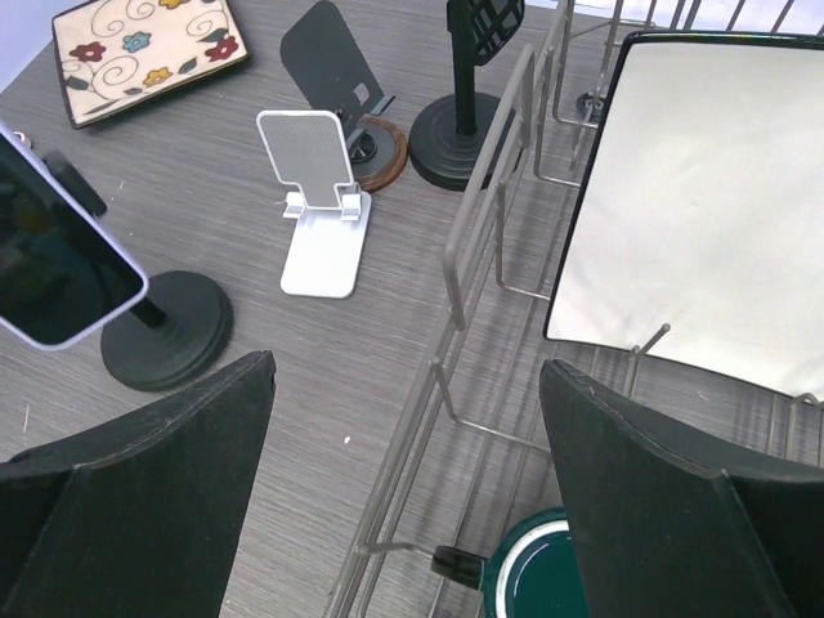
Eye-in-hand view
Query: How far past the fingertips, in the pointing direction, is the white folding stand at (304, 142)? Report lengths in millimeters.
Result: Roughly 257 millimeters
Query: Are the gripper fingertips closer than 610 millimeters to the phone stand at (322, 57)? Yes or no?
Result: Yes
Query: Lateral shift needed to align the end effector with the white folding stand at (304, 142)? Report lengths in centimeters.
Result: 8.1 centimeters left
